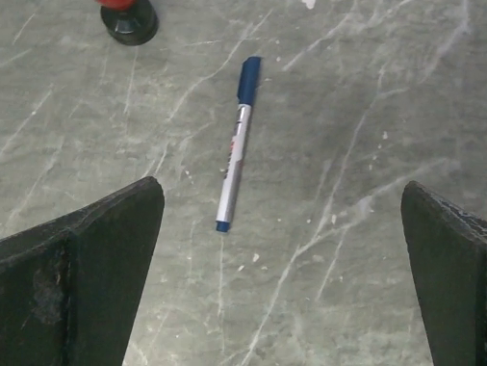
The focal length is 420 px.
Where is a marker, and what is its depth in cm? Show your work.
Pixel: (248, 79)
Edge pixels: (223, 231), (252, 57)
Span in the image = √((252 - 223)² + (231 - 57)²) = 176 px
Real span ≈ 14.0 cm
Distance from the camera = focal length · real span / span in the image = 420 · 14.0 / 176 = 33.4 cm
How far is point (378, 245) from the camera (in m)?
0.328
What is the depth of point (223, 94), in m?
0.341
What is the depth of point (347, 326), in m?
0.312
